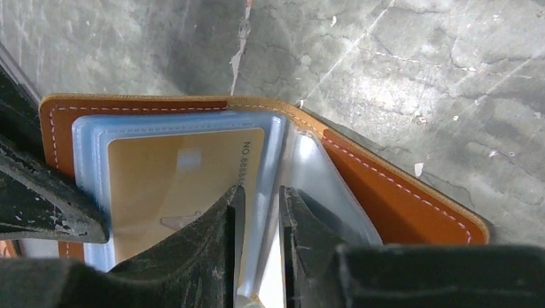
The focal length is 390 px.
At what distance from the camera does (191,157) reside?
134 mm

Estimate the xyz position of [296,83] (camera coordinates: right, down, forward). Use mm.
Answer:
(9, -25, 138)

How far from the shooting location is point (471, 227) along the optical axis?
103 millimetres

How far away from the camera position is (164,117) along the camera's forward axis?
0.417ft

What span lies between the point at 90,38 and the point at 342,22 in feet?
0.671

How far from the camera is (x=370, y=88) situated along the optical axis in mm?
117

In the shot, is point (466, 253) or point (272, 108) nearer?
point (466, 253)

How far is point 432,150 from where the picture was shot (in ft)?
0.356

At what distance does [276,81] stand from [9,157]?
9.1cm

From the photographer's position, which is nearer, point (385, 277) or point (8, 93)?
point (385, 277)

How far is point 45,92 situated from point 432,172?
0.372m

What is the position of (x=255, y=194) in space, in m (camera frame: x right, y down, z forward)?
(-0.007, 0.016, 0.155)

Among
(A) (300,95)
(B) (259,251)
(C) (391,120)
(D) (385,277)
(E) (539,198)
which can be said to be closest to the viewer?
(D) (385,277)

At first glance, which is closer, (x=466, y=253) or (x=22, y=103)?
(x=466, y=253)

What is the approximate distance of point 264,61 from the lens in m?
0.147

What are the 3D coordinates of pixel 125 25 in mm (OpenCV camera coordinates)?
(-84, -74, 218)

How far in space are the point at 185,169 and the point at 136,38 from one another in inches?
4.47

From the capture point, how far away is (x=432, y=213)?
0.355 feet

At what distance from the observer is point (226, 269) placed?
108 mm

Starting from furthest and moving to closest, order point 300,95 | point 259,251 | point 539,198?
point 259,251 → point 300,95 → point 539,198

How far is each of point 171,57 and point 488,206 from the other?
6.10 inches

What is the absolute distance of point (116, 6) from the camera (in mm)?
221

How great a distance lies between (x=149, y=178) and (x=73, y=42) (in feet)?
0.677
